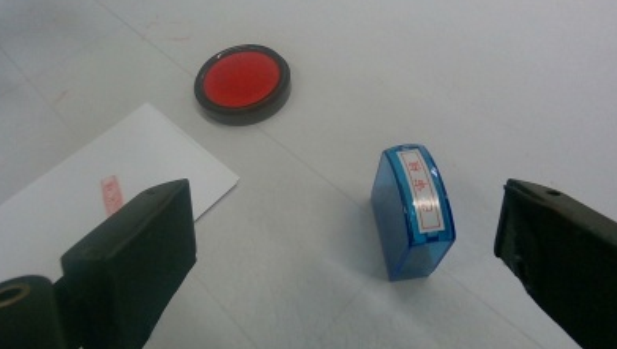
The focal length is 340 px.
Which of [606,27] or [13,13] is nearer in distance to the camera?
[606,27]

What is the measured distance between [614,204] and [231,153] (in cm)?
22.8

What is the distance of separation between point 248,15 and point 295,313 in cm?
25.3

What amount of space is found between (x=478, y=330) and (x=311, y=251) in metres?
0.090

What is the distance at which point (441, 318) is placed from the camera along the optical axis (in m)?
0.167

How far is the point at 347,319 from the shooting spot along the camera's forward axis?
0.170 metres

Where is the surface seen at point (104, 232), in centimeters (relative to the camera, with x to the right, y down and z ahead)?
(-4.0, 1.1, 6.8)

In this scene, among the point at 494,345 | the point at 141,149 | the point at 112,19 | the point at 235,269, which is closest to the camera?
the point at 494,345

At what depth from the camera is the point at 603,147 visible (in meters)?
0.207

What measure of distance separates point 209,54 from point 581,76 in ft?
0.916

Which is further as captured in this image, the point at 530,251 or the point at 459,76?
the point at 459,76

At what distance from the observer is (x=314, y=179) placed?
212 mm

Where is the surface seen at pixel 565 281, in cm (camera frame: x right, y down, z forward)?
(5.4, 2.3, 7.1)

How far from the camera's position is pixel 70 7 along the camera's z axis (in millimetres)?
331

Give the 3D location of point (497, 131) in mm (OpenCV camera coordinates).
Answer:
(123, -28, 219)

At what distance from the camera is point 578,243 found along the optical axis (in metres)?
0.067

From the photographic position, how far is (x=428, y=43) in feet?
0.874

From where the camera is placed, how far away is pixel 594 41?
10.00 inches

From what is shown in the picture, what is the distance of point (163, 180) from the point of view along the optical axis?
22.0 cm

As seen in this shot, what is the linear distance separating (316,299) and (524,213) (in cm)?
12.0

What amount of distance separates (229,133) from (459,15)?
212mm

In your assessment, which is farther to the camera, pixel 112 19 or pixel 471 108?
pixel 112 19

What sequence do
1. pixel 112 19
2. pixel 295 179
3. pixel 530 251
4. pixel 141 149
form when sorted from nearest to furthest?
1. pixel 530 251
2. pixel 295 179
3. pixel 141 149
4. pixel 112 19
